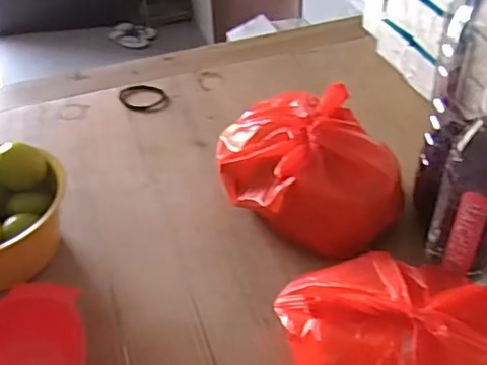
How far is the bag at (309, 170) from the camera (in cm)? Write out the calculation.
Edges: (258, 103), (364, 250)
True size ≈ 20.4 cm
Size in pixels = √((364 - 258)² + (250 - 103)²) = 181 px
Focal length ≈ 590 px
Distance from the camera = focal length · true size / size in pixels = 590 · 20.4 / 181 = 66.5 cm
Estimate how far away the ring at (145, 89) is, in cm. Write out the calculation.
Edges: (117, 98), (169, 98)
True size ≈ 7.9 cm
Size in pixels = 169 - 117 = 52 px
Distance from the camera = focal length · true size / size in pixels = 590 · 7.9 / 52 = 89.6 cm
